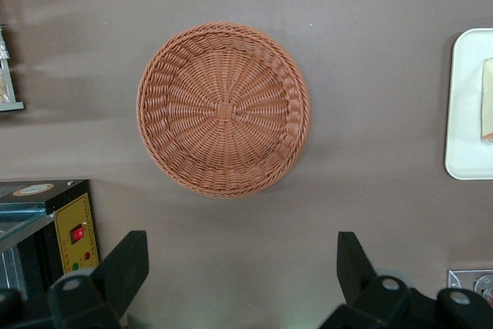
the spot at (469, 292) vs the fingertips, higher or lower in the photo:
lower
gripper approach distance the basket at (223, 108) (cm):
42
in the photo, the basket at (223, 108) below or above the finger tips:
above
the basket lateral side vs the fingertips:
left
